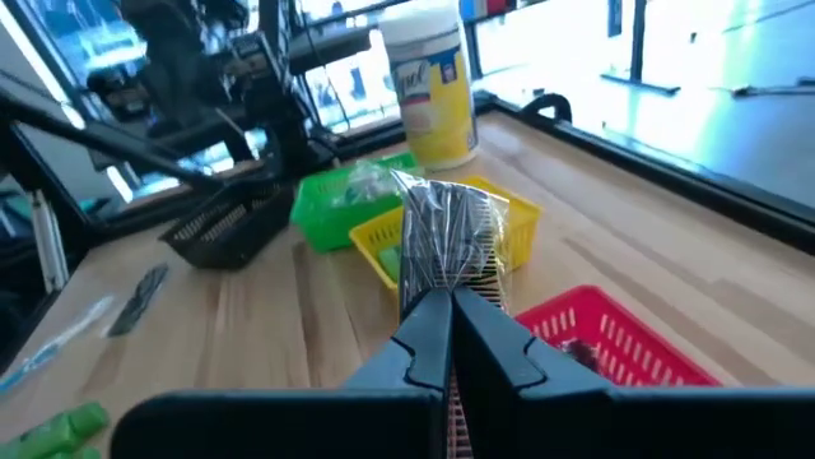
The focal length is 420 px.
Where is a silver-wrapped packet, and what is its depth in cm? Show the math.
Position in the image: (441, 239)
Edges: (402, 244), (506, 240)
Size in pixels = √((506 - 402)² + (244 - 240)²) = 104 px
Physical size ≈ 2.8 cm
Distance from the camera = focal length × physical size / size in pixels = 420 × 2.8 / 104 = 11.3 cm
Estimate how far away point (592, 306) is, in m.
0.27
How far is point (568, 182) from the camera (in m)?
0.51
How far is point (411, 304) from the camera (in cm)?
10.5
